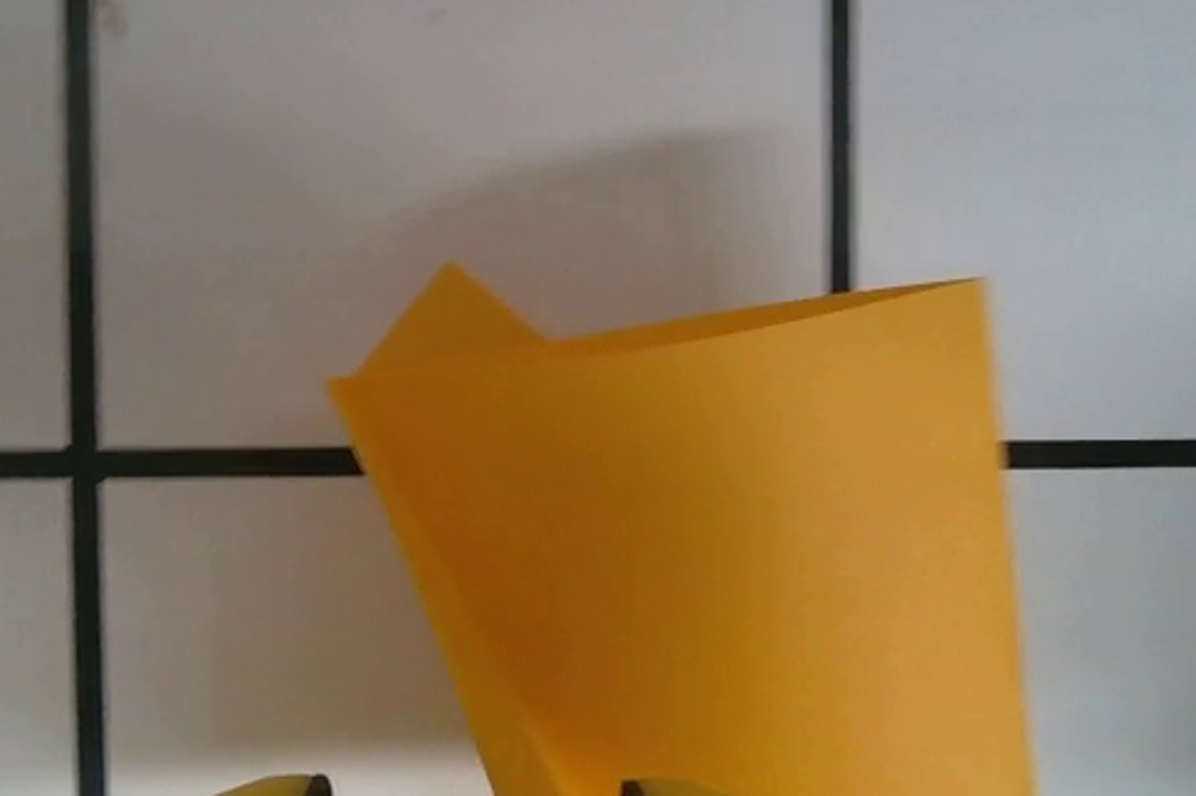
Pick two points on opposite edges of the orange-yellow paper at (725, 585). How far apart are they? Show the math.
Real span ≈ 7.8 cm
Opposite edges: (458, 689), (1002, 479)
Apparent span = √((1002 - 458)² + (689 - 479)²) = 583 px
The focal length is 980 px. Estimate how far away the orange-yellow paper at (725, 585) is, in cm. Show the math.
Depth = focal length × real span / apparent span = 980 × 7.8 / 583 = 13.1 cm
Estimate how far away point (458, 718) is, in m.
0.129
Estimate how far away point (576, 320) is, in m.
0.129
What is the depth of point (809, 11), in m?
0.130
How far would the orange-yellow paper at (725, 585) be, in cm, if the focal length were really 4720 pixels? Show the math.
Depth = focal length × real span / apparent span = 4720 × 7.8 / 583 = 63.1 cm
